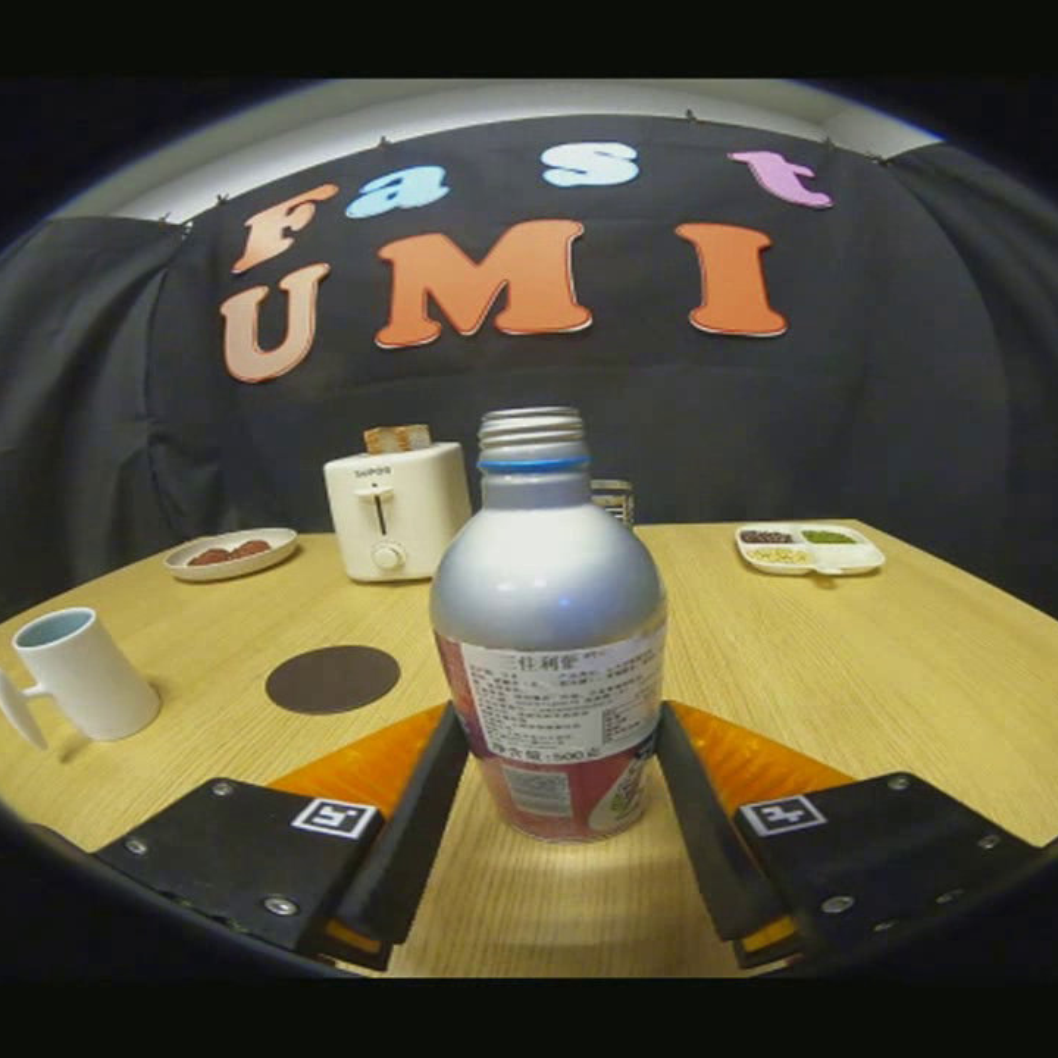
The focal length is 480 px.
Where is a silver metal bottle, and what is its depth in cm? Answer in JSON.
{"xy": [545, 588], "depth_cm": 10.7}
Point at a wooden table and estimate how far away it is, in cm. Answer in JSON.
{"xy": [917, 676], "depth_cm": 25.7}
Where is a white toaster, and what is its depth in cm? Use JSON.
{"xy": [396, 509], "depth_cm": 51.1}
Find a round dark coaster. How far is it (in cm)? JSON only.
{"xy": [331, 679], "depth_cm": 31.7}
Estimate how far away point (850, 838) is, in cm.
6.0
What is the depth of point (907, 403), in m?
0.72
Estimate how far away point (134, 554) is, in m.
0.71
